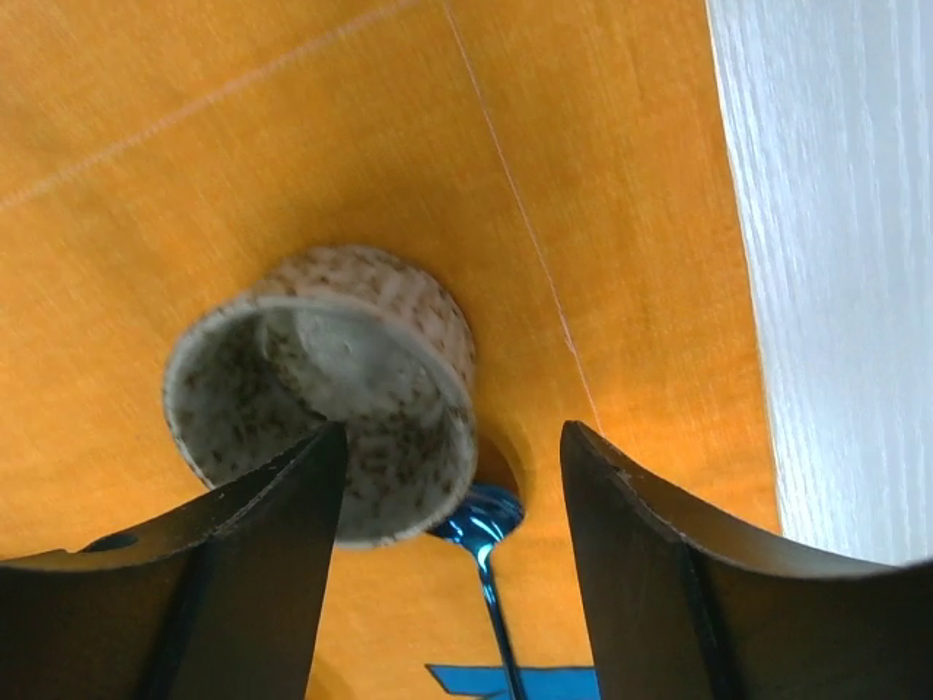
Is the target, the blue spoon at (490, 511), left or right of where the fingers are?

right

